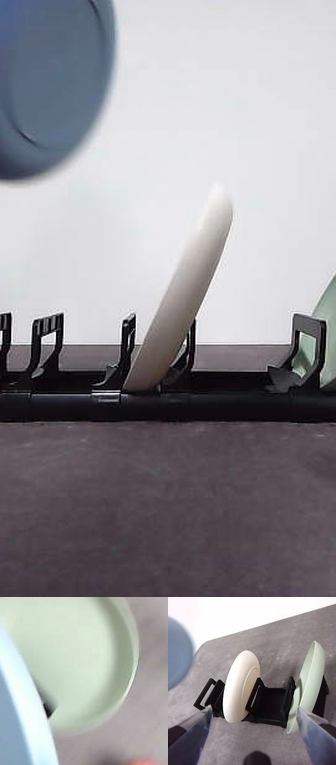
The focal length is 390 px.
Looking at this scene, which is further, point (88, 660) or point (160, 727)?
point (160, 727)

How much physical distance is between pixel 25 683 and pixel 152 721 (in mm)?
501

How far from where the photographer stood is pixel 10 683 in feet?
0.35

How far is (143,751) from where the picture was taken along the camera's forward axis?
56.6cm

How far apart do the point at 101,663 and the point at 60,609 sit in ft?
0.27

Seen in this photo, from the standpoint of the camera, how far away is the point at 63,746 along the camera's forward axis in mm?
527

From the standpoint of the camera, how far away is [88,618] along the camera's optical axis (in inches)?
18.45

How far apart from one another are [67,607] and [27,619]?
0.167 ft

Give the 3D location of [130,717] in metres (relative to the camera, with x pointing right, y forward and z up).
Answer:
(0.068, 0.585, -0.055)

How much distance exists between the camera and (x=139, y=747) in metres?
0.57

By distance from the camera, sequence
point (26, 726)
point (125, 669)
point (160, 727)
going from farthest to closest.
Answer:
point (160, 727), point (125, 669), point (26, 726)

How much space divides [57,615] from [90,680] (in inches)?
3.46

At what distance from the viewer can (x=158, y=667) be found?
2.135 feet

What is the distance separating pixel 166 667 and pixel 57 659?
0.24 metres

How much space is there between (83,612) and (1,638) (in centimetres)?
35.8

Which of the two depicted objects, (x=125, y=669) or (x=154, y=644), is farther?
(x=154, y=644)

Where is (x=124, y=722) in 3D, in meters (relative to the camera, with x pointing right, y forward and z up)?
(0.060, 0.577, -0.062)

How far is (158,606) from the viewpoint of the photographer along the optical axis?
0.72m

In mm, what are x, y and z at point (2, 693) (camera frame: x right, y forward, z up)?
(-30, 141, -4)

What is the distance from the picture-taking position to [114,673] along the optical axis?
46.5cm

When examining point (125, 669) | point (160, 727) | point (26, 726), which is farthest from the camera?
point (160, 727)

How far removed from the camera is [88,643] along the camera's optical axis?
0.48 metres

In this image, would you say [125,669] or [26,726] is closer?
[26,726]
